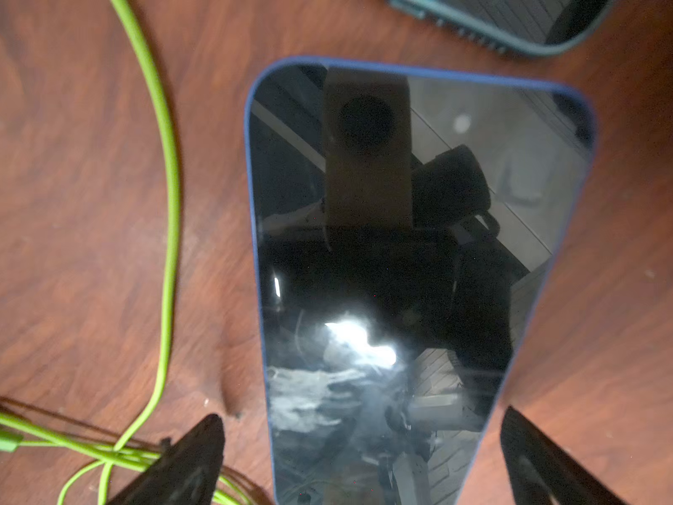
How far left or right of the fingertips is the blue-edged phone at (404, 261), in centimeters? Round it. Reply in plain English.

The off-center distance of the blue-edged phone at (404, 261) from the gripper centerline is 1 centimeter to the right.

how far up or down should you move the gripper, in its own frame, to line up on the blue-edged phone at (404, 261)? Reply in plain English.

The up/down offset of the blue-edged phone at (404, 261) from the tool axis, in the tool frame, is 5.2 cm up.

